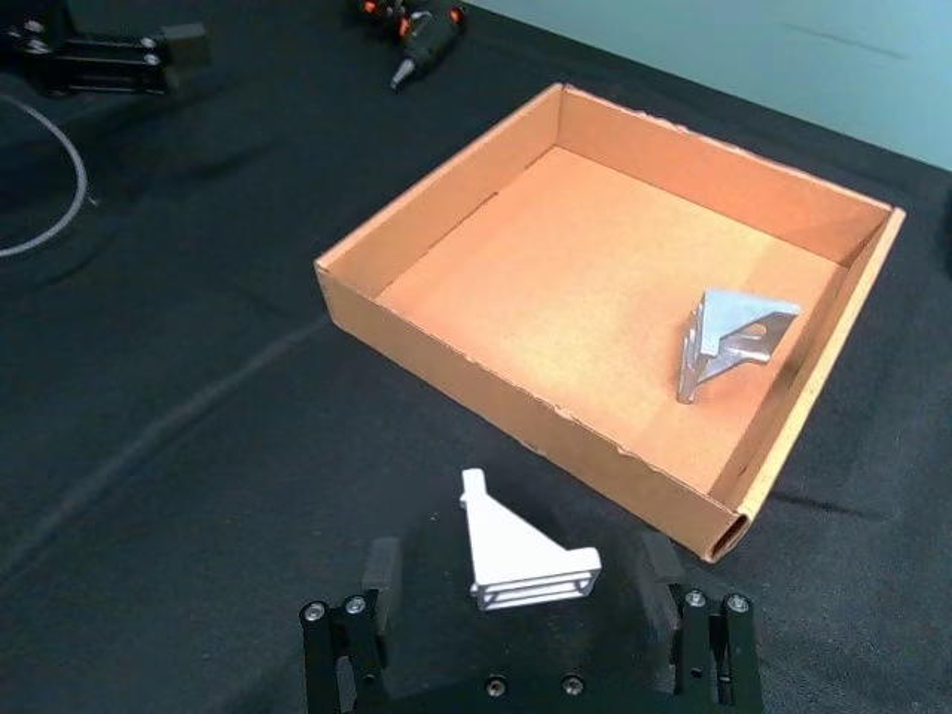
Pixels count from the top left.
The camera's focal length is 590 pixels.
1. Does the width of the box at column 533, row 278 exceed 100 millimetres?
Yes
